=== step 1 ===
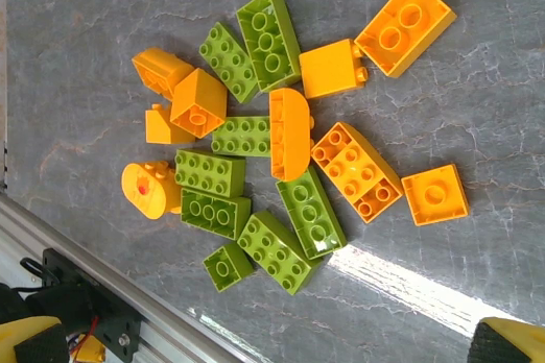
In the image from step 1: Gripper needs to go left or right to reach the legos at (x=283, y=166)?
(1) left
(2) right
2
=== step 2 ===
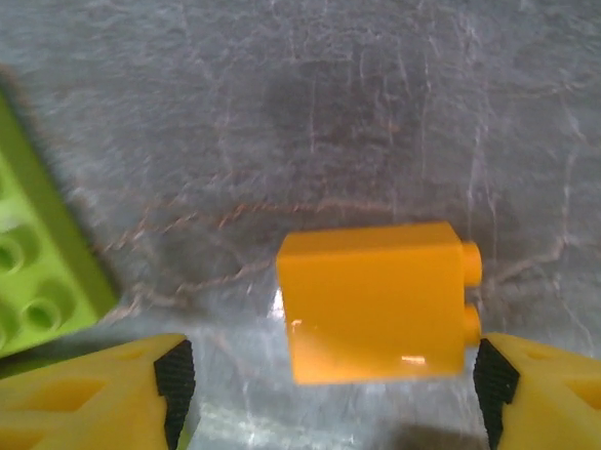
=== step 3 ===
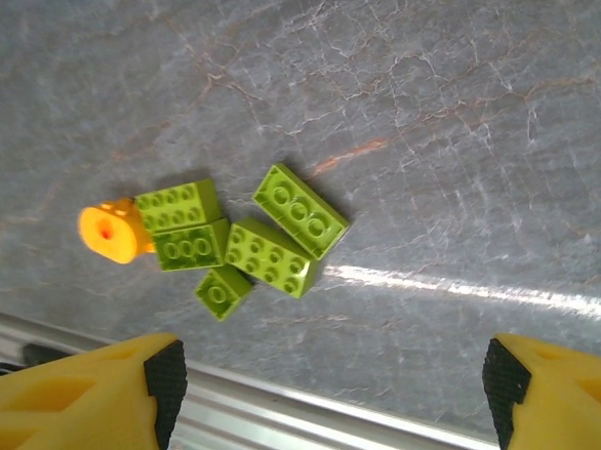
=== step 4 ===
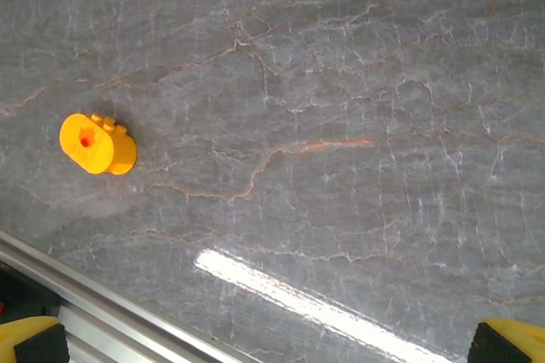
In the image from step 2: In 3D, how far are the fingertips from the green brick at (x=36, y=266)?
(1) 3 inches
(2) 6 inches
1
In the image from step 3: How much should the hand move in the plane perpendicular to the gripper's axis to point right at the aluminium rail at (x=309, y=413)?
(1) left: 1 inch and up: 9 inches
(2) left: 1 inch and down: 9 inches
2
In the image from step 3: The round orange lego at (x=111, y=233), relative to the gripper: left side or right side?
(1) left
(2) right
1
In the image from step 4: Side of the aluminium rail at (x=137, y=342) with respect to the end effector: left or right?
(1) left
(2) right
1
